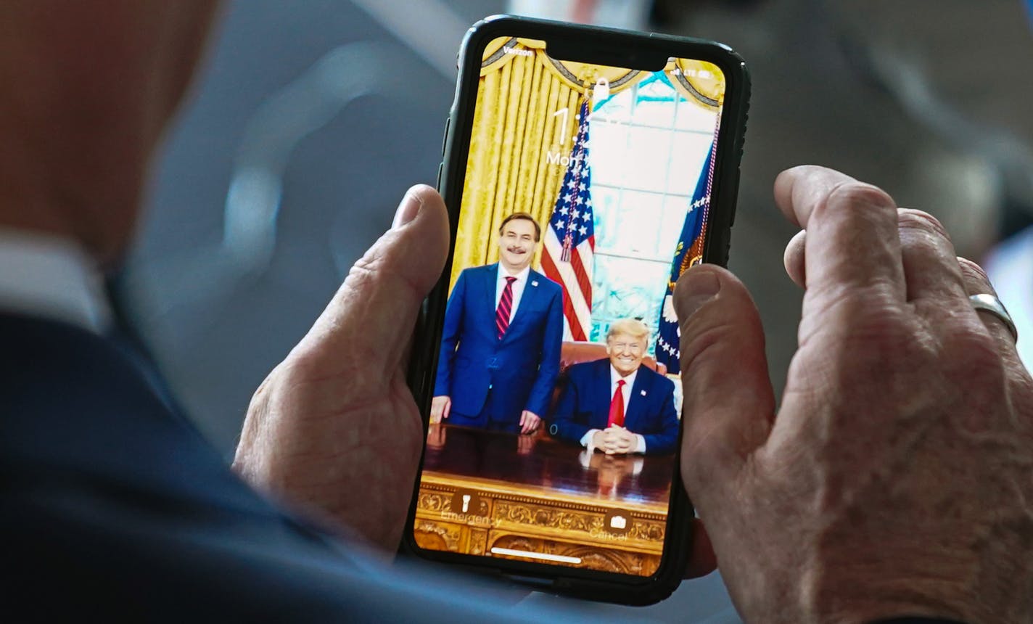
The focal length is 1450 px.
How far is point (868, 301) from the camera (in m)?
0.333
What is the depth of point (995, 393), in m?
0.332
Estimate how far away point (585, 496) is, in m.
0.387
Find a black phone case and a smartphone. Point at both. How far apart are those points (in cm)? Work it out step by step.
Black phone case: at (712, 251), depth: about 38.6 cm
Smartphone: at (570, 302), depth: about 39.2 cm
Offset in the image plane: about 4.0 cm
Depth offset = 39.2 - 38.6 = 0.6 cm
Distance = sqrt(offset in the image plane^2 + depth offset^2) = sqrt(4.0^2 + 0.6^2) = 4.0 cm
